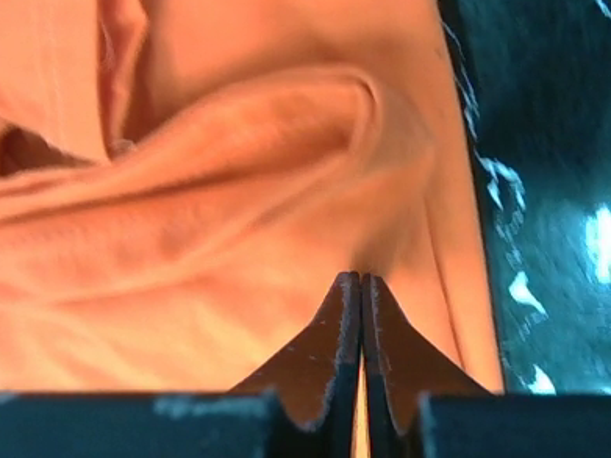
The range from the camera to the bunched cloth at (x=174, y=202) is 16.1cm.
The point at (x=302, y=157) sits 14.7cm from the camera.
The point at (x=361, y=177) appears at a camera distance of 14.1cm.
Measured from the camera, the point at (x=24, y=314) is 20.0cm away.
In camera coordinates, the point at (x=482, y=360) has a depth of 16.2cm.
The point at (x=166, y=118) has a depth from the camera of 15.8cm.
